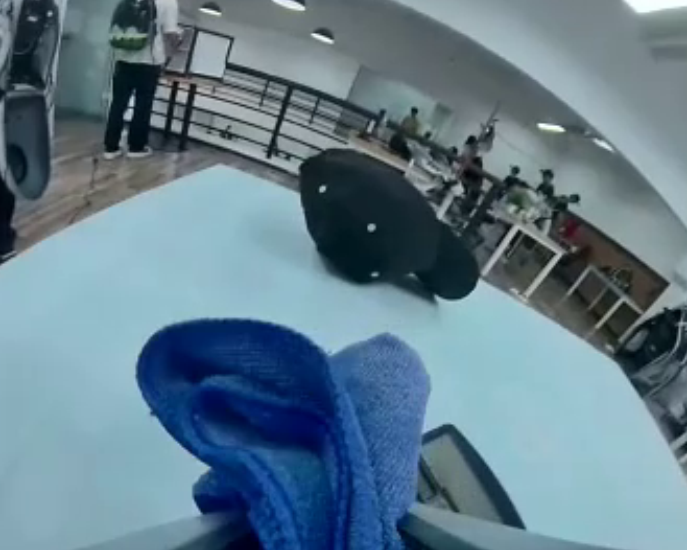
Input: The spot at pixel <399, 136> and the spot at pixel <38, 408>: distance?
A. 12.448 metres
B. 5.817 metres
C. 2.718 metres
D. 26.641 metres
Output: C.
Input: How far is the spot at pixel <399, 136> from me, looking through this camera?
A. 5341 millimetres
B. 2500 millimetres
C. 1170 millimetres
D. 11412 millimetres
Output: B.
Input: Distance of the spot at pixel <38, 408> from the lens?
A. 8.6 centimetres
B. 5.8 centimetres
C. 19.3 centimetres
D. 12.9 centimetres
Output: D.
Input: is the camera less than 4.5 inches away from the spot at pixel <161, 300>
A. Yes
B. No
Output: B.
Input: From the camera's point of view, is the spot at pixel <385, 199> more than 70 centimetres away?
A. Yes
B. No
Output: B.
